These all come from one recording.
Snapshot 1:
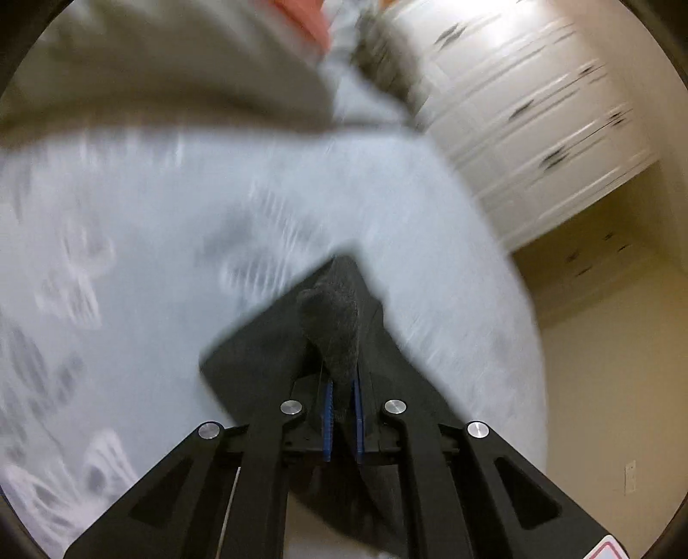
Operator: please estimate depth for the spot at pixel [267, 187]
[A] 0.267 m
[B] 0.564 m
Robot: A
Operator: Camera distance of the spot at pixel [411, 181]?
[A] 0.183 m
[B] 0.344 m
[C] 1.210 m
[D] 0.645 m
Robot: D
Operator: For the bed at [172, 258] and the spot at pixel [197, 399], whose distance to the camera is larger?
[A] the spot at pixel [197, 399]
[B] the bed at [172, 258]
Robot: B
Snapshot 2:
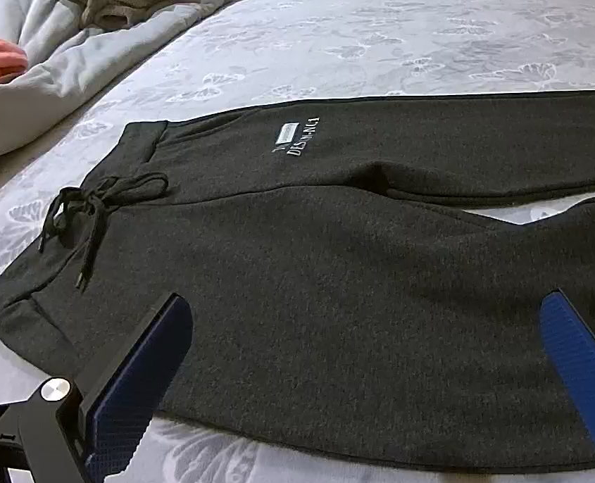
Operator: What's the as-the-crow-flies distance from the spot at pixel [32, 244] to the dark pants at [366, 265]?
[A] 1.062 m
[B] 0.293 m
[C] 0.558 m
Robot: B
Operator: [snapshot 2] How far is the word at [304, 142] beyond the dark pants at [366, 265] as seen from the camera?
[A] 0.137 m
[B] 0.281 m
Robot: A
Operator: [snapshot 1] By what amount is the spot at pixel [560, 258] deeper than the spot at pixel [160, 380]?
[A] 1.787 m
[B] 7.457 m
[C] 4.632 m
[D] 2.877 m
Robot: D
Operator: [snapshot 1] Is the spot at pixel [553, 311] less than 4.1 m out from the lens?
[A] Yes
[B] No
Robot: A
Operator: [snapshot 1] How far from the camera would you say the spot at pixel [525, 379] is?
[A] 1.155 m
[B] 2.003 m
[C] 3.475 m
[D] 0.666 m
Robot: D
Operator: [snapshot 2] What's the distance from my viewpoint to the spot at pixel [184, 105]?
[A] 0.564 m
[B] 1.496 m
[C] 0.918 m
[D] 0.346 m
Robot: A
